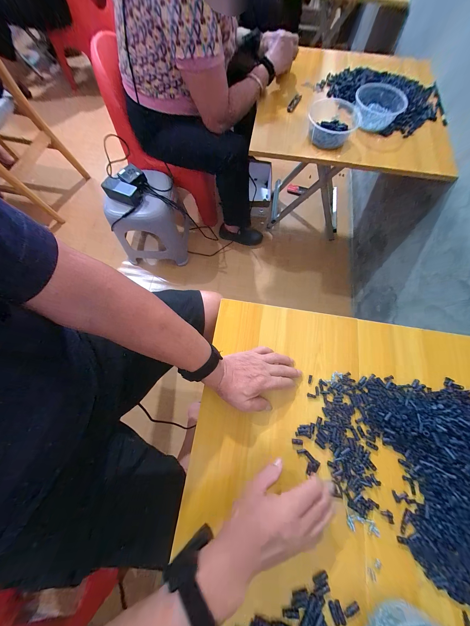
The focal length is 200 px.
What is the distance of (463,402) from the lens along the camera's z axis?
0.365 metres

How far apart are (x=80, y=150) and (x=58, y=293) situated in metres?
2.088

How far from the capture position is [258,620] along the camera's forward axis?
280 millimetres

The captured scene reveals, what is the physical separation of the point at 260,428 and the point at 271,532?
133mm

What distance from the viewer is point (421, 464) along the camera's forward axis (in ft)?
1.090

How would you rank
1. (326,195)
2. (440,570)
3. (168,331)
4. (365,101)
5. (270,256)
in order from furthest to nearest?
(270,256)
(326,195)
(365,101)
(440,570)
(168,331)

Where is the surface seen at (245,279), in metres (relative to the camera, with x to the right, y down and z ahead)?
(0.057, -0.181, 1.083)

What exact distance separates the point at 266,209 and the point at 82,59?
208.3 cm

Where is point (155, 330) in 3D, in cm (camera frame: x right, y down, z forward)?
(-10.1, 2.2, 25.4)

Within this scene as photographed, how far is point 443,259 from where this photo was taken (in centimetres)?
59.0

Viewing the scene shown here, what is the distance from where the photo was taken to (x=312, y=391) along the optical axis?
0.379 meters

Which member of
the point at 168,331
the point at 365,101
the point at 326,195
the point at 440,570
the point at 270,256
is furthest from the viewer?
the point at 270,256

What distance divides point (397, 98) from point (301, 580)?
114.9 centimetres

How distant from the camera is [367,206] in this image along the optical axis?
1.200 meters

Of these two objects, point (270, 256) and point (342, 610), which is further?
point (270, 256)

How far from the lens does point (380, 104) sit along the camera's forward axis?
0.616 metres

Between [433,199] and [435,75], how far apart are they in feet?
1.357

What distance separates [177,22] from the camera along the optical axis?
1.805 ft

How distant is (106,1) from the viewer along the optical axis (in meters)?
1.417

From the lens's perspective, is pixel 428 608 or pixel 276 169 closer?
pixel 428 608

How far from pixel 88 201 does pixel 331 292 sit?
181.8cm

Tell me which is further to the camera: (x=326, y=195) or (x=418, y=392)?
(x=326, y=195)

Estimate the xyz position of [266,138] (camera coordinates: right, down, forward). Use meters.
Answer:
(0.131, -0.725, 0.824)
